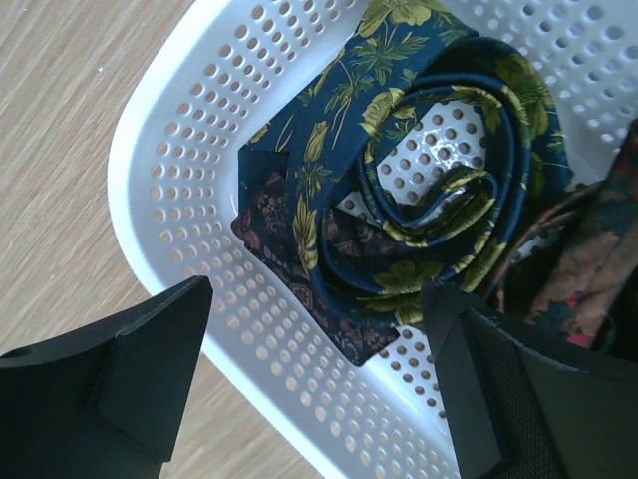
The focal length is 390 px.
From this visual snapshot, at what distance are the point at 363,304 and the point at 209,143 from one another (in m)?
0.13

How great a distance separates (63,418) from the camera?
0.06 m

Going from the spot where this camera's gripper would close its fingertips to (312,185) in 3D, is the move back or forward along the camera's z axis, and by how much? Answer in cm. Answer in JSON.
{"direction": "forward", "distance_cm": 2.6}

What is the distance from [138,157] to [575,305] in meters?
0.23

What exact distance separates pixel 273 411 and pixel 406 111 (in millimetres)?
182

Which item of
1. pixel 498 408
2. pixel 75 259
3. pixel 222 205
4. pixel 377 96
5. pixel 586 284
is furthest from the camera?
pixel 75 259

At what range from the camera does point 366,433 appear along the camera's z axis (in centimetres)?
22.2

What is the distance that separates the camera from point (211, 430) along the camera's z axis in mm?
300

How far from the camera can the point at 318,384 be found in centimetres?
22.2

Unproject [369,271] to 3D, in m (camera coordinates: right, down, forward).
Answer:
(0.028, 0.019, 0.224)

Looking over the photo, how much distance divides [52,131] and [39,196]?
0.164ft

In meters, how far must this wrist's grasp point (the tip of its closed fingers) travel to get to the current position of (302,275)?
0.08

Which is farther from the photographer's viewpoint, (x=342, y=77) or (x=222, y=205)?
(x=222, y=205)

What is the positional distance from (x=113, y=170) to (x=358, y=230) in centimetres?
13.5

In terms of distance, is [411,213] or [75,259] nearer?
[411,213]

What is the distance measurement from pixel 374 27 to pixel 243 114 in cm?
9.3

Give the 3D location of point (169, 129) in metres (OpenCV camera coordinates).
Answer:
(-0.075, -0.054, 0.193)

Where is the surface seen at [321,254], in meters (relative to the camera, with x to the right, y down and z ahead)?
(0.000, 0.008, 0.194)

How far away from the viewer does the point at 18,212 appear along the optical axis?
29.6cm

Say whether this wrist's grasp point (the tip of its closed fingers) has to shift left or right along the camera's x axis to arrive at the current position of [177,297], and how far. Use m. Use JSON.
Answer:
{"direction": "left", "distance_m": 0.040}

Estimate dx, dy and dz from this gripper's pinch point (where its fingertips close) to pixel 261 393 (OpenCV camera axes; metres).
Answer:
(-0.026, 0.057, 0.040)

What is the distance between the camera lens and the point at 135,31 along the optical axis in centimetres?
26.2

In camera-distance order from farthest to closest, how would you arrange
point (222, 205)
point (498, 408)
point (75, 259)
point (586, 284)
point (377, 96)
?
point (75, 259), point (222, 205), point (586, 284), point (377, 96), point (498, 408)

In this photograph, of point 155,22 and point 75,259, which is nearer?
point 155,22

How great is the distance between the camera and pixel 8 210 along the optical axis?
297 mm

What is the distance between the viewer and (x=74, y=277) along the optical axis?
0.30m

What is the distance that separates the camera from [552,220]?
0.675ft
